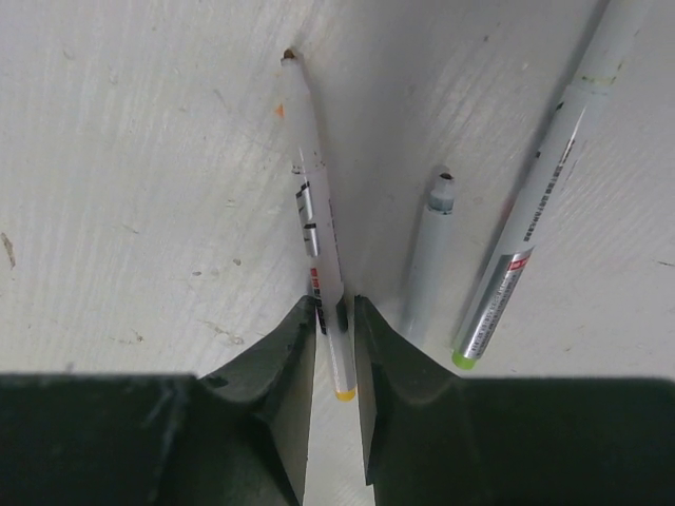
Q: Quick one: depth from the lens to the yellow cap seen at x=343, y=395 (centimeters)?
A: 16.7 cm
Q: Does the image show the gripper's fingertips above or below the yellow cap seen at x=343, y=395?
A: above
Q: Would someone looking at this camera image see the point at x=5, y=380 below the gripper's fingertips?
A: yes
